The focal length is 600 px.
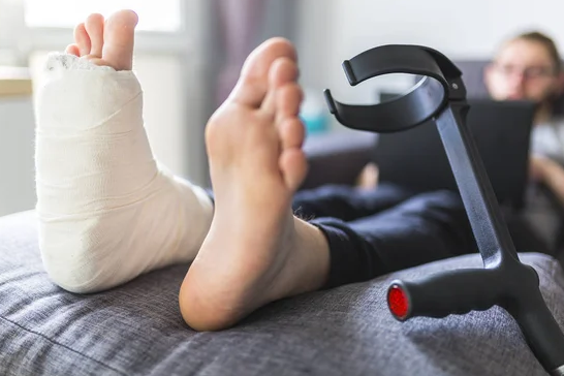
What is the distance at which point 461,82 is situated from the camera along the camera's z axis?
67cm

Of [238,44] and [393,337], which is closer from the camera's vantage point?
[393,337]

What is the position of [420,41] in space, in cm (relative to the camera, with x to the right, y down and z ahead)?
(53, -55, 228)

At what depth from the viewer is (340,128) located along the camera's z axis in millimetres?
2510

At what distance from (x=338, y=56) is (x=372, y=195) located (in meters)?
1.47

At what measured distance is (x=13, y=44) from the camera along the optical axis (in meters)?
1.78

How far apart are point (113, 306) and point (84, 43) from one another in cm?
30

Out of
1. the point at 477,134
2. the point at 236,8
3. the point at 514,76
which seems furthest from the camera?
the point at 236,8

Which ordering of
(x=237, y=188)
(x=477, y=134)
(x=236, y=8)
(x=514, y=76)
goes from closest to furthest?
(x=237, y=188) < (x=477, y=134) < (x=514, y=76) < (x=236, y=8)

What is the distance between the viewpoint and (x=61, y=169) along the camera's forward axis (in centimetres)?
63

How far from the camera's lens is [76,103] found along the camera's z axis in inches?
24.8

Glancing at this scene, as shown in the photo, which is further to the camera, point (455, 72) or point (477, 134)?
point (477, 134)

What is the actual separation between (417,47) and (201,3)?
1758 millimetres

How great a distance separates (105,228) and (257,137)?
21 cm

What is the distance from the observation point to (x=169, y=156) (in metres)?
2.30

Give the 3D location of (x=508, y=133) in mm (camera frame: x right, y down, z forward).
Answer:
(450, -108, 1195)

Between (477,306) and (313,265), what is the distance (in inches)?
7.6

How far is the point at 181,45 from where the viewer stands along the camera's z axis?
7.34ft

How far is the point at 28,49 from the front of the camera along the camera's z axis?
5.96 feet

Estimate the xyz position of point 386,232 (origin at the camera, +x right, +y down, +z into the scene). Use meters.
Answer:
(0.15, 0.06, 0.84)

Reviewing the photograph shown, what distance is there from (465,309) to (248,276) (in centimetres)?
20

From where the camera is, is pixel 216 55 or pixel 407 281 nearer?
pixel 407 281

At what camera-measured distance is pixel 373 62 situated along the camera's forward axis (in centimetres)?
59
